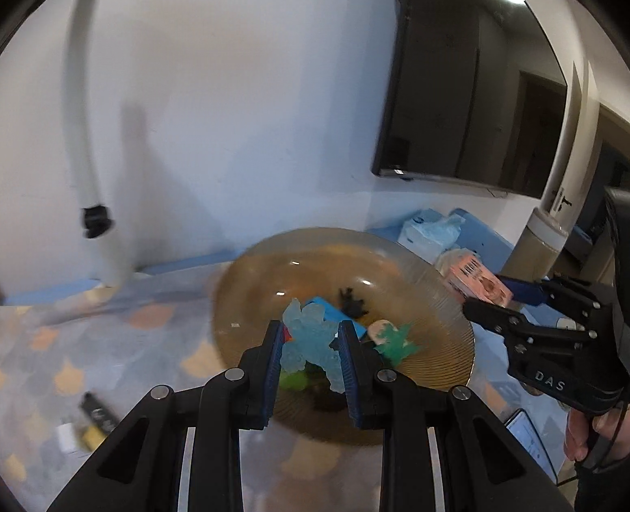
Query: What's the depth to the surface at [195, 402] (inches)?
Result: 2.6 in.
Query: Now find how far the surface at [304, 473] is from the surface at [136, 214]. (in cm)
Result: 36.9 cm.
